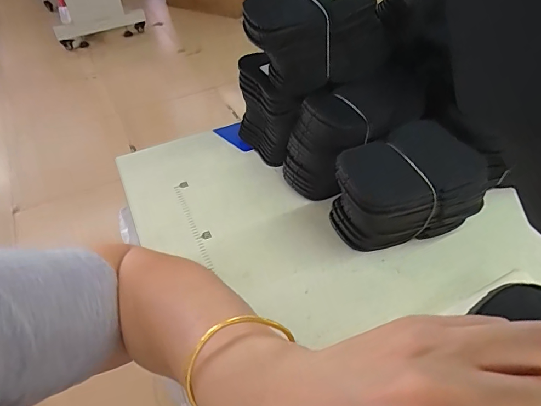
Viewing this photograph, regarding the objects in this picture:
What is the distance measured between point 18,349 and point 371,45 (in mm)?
451

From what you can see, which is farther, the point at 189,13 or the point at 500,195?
the point at 189,13

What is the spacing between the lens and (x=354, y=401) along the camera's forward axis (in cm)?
14.3

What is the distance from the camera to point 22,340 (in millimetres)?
225

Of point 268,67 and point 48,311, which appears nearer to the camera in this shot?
point 48,311

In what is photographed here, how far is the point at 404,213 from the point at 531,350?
268mm

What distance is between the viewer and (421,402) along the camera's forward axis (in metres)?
0.126

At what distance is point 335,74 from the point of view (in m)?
0.506

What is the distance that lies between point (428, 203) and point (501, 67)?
0.479 ft

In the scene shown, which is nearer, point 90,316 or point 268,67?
point 90,316

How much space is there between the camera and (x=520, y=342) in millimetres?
140

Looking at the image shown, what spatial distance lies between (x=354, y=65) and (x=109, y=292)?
1.240ft

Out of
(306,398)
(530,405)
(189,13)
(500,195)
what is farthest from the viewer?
(189,13)

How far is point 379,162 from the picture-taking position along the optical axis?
42.6 centimetres

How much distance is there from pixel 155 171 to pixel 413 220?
0.358 meters

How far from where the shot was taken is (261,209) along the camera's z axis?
20.46 inches

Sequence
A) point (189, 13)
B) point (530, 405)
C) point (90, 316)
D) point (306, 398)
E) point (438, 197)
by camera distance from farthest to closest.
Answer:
point (189, 13) > point (438, 197) > point (90, 316) > point (306, 398) > point (530, 405)

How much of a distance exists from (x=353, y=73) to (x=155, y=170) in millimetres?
300

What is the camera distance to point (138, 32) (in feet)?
8.425

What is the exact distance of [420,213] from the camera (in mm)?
411

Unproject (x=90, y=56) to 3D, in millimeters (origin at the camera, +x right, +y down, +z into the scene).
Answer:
(-1024, -839, 2432)

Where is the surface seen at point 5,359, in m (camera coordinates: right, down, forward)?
(-0.134, 0.079, 0.218)

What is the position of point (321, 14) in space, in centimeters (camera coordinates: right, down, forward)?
(5.5, -20.2, 44.6)
